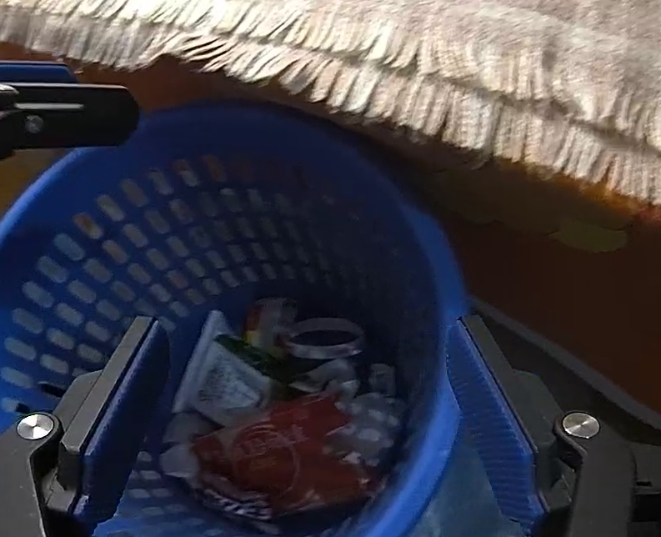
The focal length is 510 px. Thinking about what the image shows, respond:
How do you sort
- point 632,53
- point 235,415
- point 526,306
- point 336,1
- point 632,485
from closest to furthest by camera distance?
1. point 632,485
2. point 632,53
3. point 336,1
4. point 526,306
5. point 235,415

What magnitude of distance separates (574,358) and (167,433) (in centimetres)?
31.0

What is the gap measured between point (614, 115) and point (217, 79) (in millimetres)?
149

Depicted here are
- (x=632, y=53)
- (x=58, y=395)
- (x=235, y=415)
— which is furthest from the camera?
(x=235, y=415)

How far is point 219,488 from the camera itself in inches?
13.77

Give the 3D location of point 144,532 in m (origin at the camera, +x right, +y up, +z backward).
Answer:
(-0.105, -0.159, -0.259)

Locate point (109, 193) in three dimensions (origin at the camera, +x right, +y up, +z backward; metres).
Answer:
(-0.128, 0.041, -0.276)

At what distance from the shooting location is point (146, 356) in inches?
3.92

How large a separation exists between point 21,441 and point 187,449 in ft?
1.089

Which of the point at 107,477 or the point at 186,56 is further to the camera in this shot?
the point at 186,56

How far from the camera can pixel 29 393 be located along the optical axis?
254 mm

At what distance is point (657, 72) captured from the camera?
15.4 cm

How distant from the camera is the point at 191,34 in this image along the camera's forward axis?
0.633 ft

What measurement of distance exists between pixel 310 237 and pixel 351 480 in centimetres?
16.3

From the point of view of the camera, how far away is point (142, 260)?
1.088 feet

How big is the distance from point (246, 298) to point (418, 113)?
0.969 ft

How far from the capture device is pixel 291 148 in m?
0.238

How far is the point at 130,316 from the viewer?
0.353 m

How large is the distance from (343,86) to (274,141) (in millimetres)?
76

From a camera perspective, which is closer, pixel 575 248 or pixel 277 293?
pixel 575 248

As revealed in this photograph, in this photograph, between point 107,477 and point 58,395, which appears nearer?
point 107,477

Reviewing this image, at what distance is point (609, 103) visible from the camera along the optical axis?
151 millimetres

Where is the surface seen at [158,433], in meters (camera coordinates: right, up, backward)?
(-0.137, -0.138, -0.388)
